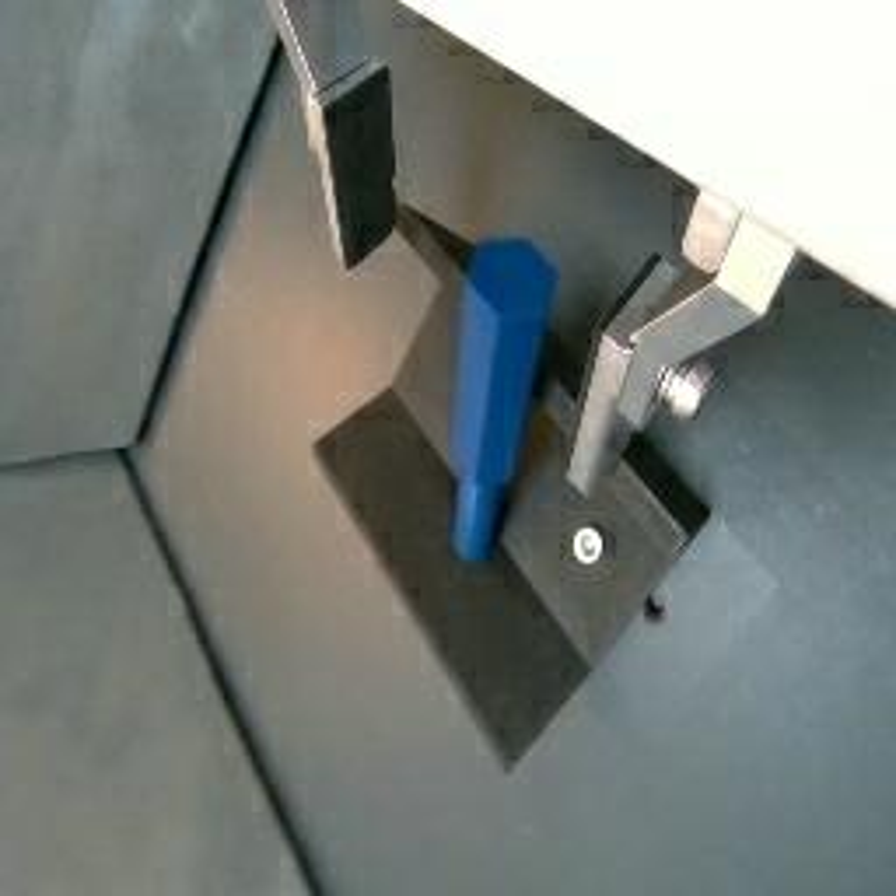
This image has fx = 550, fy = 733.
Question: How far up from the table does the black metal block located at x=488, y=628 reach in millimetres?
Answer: 36

